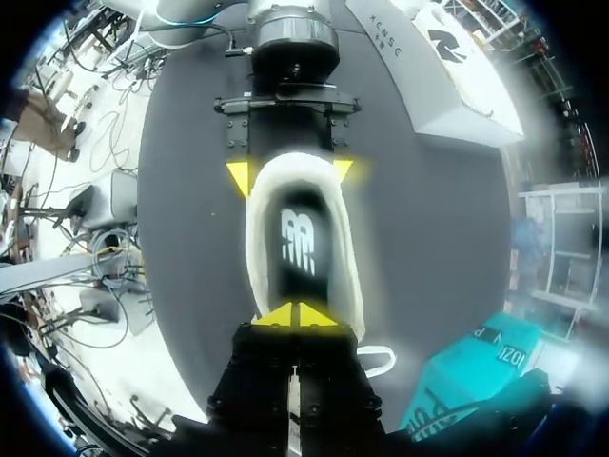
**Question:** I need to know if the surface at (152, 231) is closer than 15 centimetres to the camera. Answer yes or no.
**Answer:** no

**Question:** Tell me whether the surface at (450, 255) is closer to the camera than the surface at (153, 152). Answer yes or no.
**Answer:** no

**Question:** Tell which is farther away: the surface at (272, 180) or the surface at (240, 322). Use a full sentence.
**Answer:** Between the surface at (272, 180) and the surface at (240, 322), the object deeper in the scene is the surface at (240, 322).

